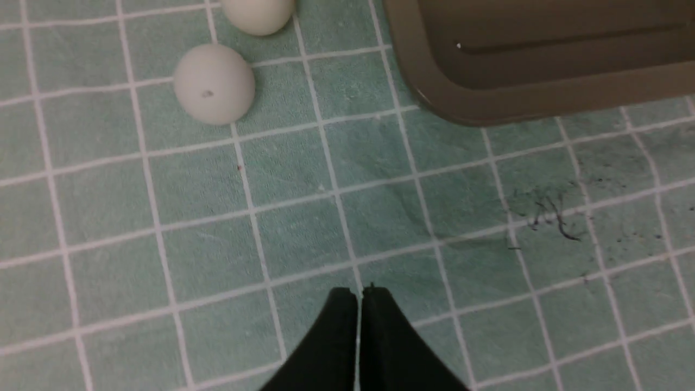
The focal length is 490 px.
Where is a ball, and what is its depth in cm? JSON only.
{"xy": [213, 75], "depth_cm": 23.6}
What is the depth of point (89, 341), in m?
0.241
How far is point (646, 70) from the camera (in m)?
0.211
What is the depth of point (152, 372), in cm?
24.3
